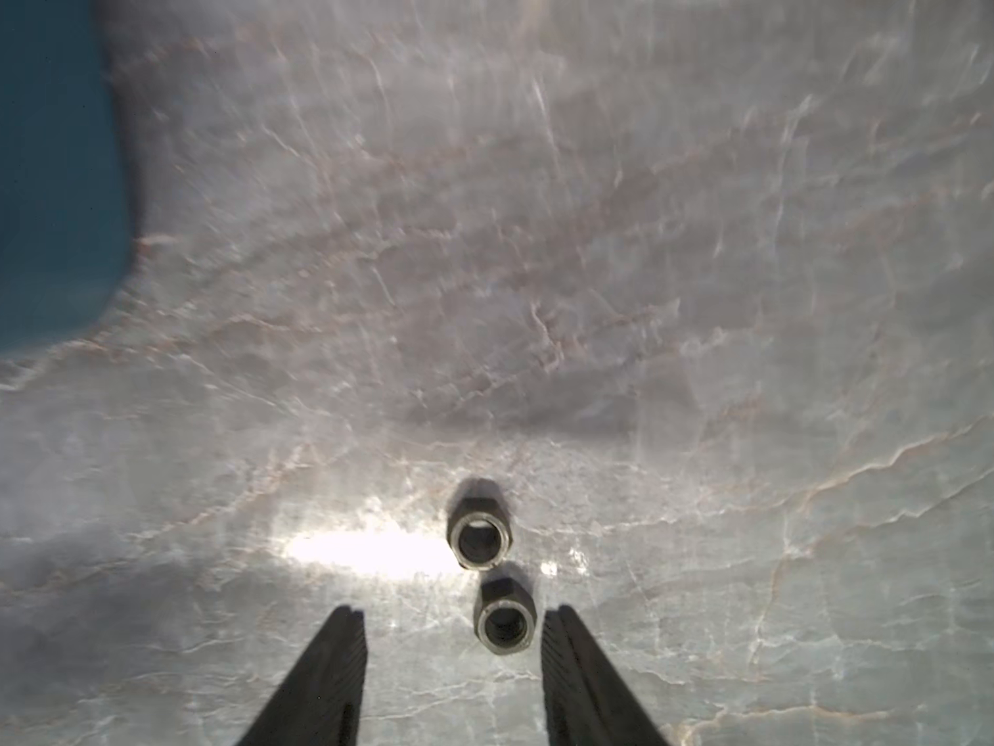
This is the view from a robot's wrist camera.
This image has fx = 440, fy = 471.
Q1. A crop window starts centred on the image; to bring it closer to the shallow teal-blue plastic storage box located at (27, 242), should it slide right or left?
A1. left

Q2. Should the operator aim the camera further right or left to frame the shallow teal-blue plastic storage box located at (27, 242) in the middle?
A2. left

